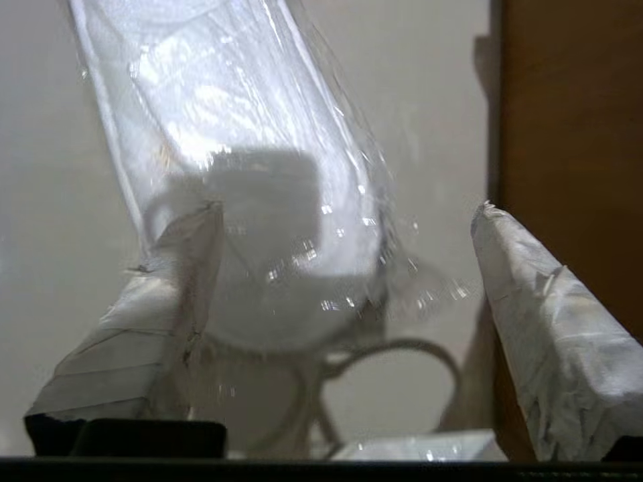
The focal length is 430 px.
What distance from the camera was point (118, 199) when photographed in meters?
0.200

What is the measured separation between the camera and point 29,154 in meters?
0.194

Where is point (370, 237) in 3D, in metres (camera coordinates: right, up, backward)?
(0.023, 0.001, -0.210)

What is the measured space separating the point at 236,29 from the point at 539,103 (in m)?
0.135

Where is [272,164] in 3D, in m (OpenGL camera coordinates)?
(-0.022, 0.035, -0.199)

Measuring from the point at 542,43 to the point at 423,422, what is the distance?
0.621ft

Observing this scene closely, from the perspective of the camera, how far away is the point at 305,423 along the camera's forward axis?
224mm

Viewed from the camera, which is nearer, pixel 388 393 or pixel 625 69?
pixel 625 69

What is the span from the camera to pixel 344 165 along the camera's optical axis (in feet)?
0.666

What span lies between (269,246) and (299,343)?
0.167 ft

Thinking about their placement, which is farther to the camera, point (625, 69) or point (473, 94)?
point (473, 94)

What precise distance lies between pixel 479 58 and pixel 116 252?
0.640ft

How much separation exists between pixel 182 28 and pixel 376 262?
138 millimetres

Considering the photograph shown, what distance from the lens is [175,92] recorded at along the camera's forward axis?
0.191 meters

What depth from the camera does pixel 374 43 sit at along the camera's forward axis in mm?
199

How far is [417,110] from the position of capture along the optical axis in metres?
0.205

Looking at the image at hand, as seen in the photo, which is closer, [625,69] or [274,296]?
[625,69]

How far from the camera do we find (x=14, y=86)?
0.189 metres

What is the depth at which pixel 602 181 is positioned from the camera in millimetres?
155

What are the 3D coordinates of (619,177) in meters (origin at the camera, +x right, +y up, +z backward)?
(0.101, 0.022, -0.148)

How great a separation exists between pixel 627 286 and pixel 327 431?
0.502ft
